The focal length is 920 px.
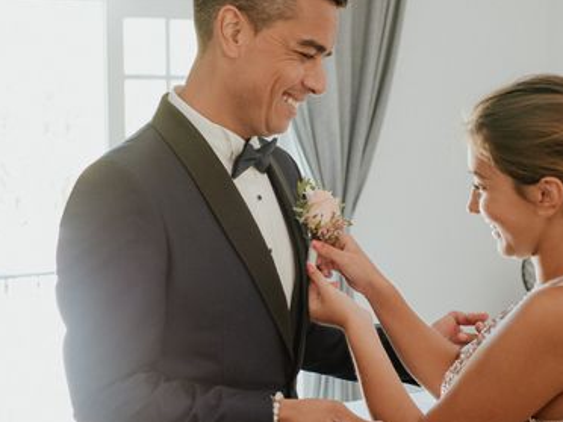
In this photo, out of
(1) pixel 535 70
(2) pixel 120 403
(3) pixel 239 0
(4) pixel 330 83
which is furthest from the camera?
(1) pixel 535 70

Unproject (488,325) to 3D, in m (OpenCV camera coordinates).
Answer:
(0.38, 0.21, 1.70)

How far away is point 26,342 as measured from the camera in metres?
5.05

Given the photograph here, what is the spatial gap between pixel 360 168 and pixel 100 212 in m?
2.75

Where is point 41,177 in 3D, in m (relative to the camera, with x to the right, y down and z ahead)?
(-1.33, -0.18, 5.04)

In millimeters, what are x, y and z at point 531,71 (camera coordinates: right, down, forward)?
(1269, -706, 4705)

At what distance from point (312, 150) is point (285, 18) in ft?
7.61

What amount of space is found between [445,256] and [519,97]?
295cm

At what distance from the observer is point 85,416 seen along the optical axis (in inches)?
53.7

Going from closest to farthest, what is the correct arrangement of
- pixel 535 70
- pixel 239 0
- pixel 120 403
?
1. pixel 120 403
2. pixel 239 0
3. pixel 535 70

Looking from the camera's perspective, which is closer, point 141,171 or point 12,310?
point 141,171

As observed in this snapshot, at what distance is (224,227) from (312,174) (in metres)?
2.47

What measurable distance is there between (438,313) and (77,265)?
3.28 m

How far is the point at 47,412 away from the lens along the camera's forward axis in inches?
199

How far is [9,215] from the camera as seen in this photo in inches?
197

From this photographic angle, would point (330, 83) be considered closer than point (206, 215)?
No

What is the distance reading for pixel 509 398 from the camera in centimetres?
145

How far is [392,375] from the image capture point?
1.55 metres

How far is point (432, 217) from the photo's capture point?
4.38 meters

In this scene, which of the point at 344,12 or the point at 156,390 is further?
the point at 344,12

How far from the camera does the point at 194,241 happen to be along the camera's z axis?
4.70ft

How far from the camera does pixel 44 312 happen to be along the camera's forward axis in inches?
202

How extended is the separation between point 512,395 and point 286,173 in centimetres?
66
